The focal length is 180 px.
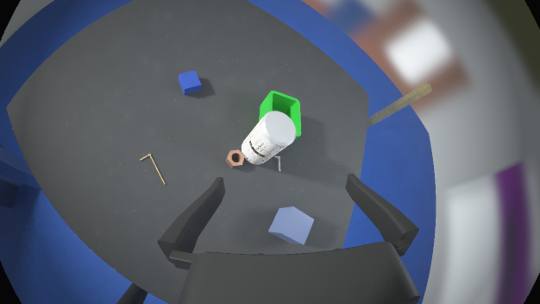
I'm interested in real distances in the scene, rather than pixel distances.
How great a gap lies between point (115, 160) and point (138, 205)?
102 millimetres

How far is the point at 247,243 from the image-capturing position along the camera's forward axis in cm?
33.0

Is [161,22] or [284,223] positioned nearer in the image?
[284,223]

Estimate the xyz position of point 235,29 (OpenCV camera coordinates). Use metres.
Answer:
(-0.119, -0.422, 0.527)

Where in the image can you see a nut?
(238, 155)

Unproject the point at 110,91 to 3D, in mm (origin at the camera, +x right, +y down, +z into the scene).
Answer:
(-368, -139, 292)

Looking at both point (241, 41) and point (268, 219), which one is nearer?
point (268, 219)

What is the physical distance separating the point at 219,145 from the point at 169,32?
400 mm

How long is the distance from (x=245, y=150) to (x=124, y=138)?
0.258 metres

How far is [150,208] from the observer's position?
0.273 metres

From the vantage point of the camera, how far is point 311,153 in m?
0.478

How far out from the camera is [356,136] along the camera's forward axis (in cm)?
59.9

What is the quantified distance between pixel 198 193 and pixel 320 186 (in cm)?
29.5

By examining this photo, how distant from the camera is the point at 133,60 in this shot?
33.6 centimetres

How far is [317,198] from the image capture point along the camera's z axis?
0.438 metres

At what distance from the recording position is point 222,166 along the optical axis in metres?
0.364

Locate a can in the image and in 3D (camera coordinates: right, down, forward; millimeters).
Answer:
(268, 137), at (-2, -23, 290)

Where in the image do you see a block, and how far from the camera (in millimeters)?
[291,225], 322 millimeters

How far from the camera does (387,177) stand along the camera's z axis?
2.175 metres

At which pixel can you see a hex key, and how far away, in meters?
(154, 166), 0.300 meters

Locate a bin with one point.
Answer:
[283,106]

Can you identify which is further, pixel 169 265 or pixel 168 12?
pixel 168 12
